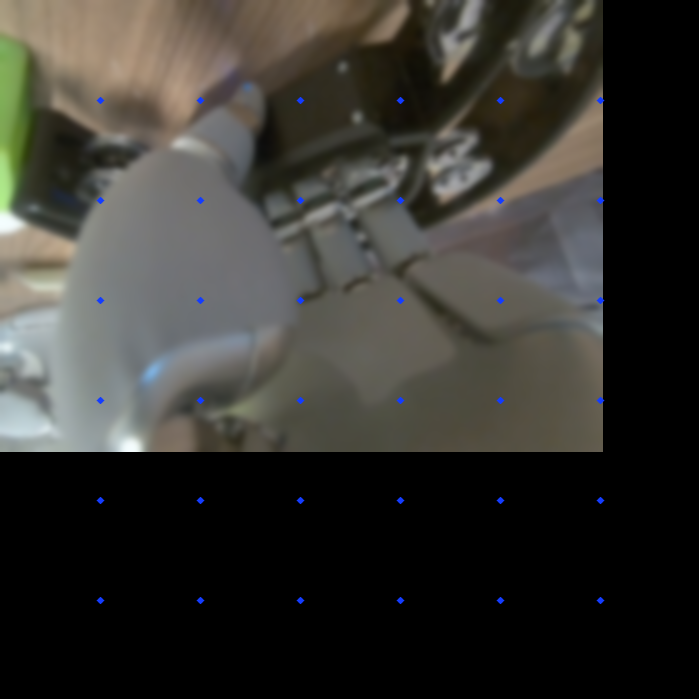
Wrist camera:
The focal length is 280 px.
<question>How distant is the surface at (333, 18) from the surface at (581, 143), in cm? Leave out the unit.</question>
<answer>32.9</answer>
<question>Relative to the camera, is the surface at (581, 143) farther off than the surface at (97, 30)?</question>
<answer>Yes</answer>
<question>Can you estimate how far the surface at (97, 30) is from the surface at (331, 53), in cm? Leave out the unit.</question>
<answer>11.0</answer>
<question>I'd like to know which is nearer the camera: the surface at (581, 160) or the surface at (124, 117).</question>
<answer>surface at (124, 117)</answer>
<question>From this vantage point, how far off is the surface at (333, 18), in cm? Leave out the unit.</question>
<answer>13.4</answer>
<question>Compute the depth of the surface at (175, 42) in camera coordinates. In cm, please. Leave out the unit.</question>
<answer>12.6</answer>
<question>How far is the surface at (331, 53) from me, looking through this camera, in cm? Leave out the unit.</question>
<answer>15.1</answer>
